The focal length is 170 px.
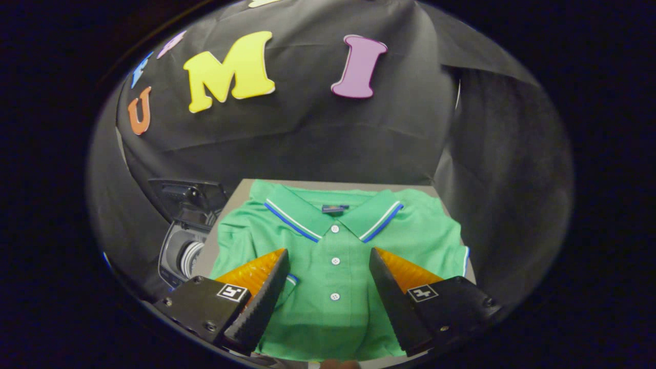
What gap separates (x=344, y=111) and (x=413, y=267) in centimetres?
54.5

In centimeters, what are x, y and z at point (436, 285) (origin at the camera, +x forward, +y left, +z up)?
(6.5, -6.2, -6.7)

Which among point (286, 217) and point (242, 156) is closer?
point (286, 217)

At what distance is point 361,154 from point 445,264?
562 mm

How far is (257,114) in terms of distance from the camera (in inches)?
18.72

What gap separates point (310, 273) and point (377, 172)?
0.63m

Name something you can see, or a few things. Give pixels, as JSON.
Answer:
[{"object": "shirt", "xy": [335, 266]}]

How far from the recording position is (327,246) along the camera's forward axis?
16.9 cm

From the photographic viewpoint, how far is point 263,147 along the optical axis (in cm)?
58.4

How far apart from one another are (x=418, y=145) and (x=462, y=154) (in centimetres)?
17.1

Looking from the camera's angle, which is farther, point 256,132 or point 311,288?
point 256,132

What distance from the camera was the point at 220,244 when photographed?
0.16 m

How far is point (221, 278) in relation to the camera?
0.244 feet

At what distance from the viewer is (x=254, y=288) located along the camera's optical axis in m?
0.07

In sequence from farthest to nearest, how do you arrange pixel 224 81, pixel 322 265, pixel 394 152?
pixel 394 152
pixel 224 81
pixel 322 265

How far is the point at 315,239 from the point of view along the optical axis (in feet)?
0.58

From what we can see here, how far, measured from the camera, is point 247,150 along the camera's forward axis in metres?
0.58

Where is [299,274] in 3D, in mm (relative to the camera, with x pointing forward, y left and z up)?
(144, 34, -104)
